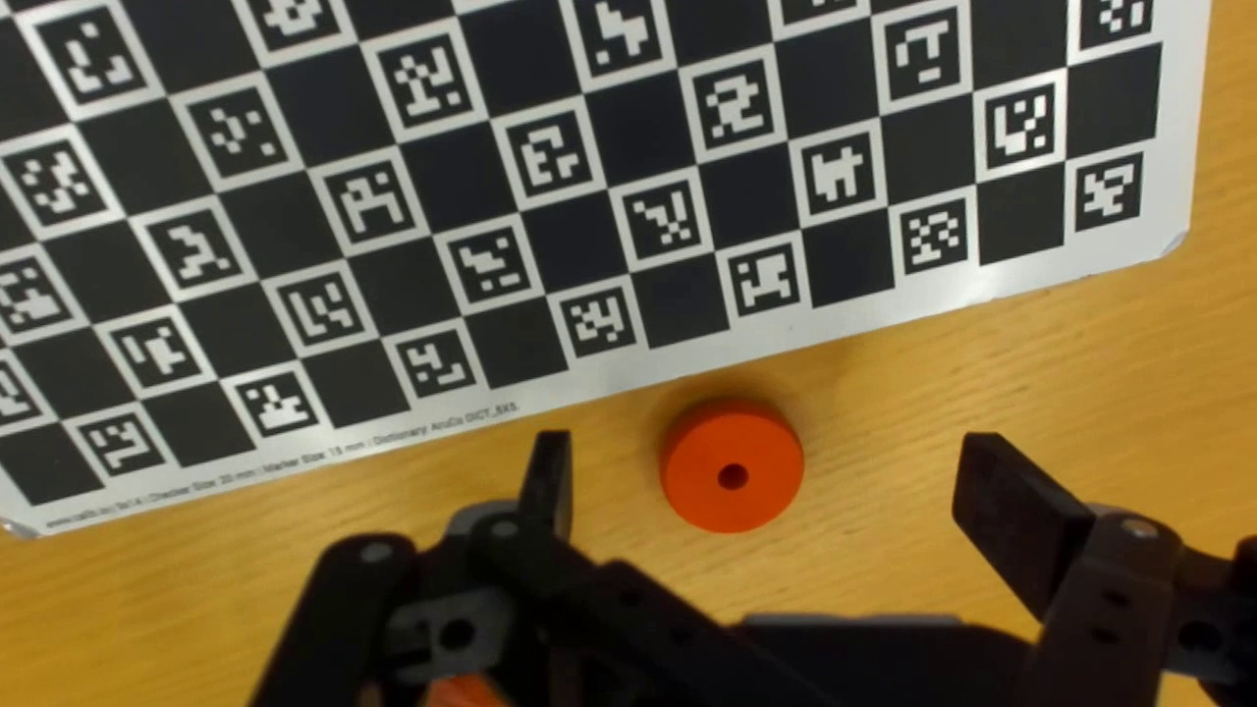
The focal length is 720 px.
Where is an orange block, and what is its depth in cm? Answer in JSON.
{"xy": [733, 446], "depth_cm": 18.2}
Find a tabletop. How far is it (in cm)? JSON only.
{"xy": [1129, 393], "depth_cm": 19.3}
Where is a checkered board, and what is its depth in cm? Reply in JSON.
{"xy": [574, 241], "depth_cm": 16.1}
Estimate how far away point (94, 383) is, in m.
0.168
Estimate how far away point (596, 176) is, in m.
0.155
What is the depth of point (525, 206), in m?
0.157
